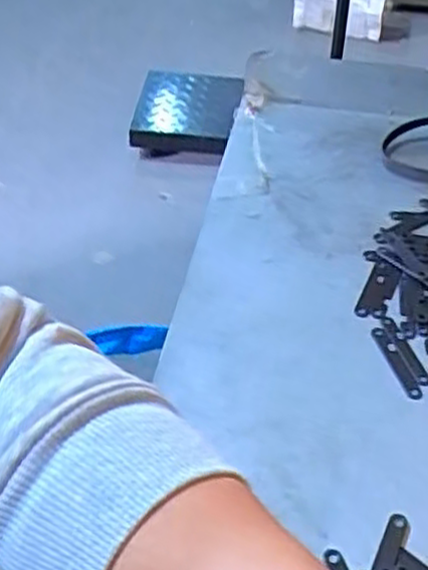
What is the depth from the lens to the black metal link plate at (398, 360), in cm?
42.0
